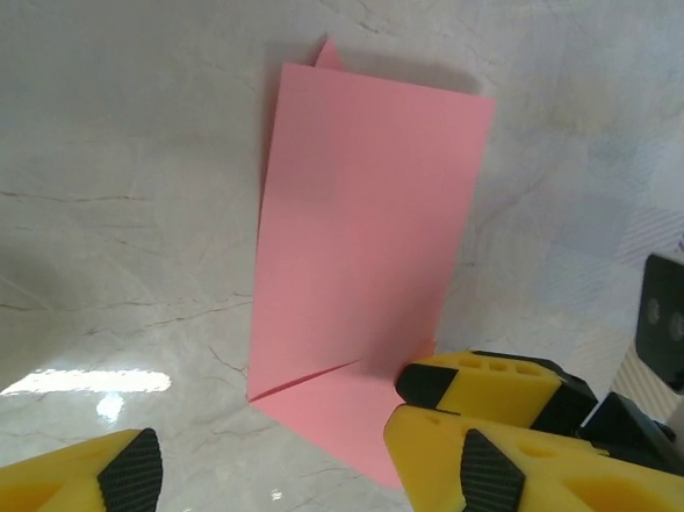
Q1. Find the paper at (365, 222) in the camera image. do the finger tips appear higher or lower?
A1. lower

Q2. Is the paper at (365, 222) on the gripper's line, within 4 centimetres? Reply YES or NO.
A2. YES

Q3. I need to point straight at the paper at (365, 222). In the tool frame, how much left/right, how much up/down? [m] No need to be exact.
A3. 0.02 right / 0.02 up

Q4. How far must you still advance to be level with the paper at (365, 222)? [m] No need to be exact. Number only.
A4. 0.08

